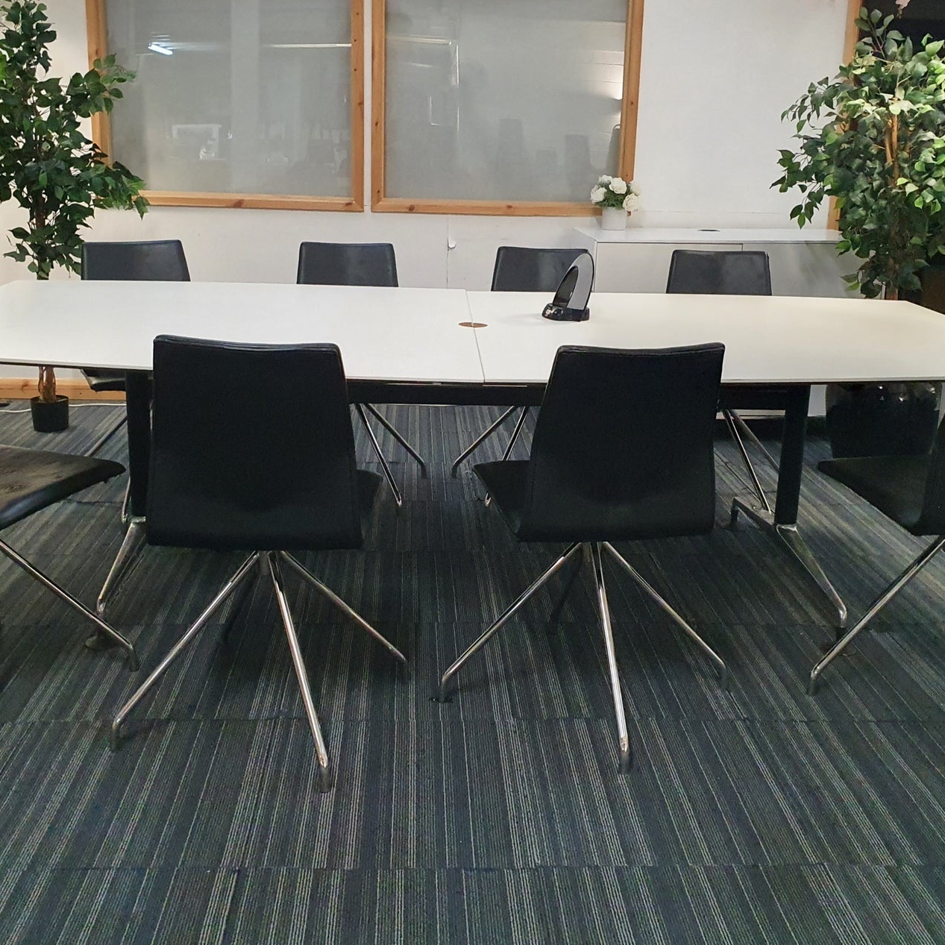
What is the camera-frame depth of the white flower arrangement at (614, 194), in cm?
554.7
